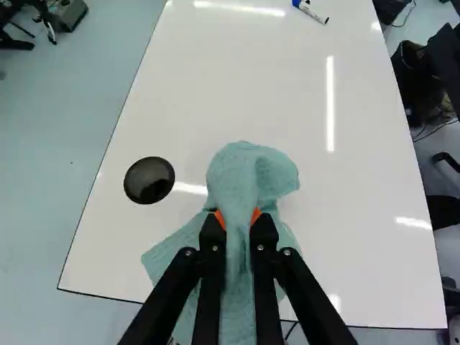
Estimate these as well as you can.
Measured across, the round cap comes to 3.6 in.
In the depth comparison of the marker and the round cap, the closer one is the round cap.
